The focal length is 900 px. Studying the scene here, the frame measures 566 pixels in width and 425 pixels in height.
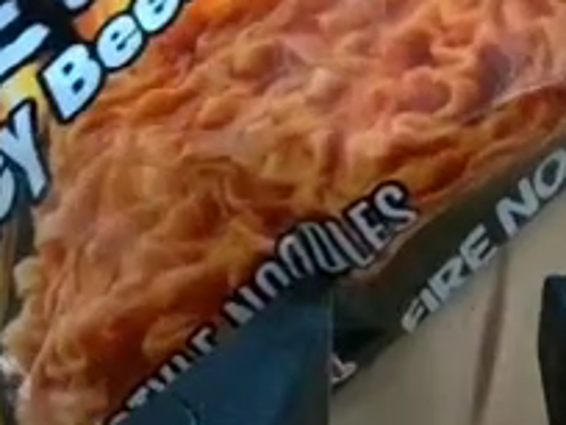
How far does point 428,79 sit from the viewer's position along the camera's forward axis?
118 mm

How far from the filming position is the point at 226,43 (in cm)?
12.1

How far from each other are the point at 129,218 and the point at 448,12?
51 millimetres

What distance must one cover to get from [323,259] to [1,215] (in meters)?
0.045

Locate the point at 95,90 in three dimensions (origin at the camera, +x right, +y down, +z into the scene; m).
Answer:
(-0.025, -0.017, 0.123)

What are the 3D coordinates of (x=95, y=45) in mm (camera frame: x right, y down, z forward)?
(-26, -23, 125)

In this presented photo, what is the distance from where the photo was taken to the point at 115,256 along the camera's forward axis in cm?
12.1

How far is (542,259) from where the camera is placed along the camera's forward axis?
134mm

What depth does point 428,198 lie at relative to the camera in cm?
11.8

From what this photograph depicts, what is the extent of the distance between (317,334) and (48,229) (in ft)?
0.162

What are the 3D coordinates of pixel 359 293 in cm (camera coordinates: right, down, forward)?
(1.0, 1.1, 12.0)

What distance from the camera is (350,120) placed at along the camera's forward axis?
118mm

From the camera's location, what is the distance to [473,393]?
0.132 meters

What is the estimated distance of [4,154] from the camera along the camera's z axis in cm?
12.6

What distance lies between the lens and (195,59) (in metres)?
0.121

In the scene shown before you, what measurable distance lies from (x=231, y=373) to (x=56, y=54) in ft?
0.213
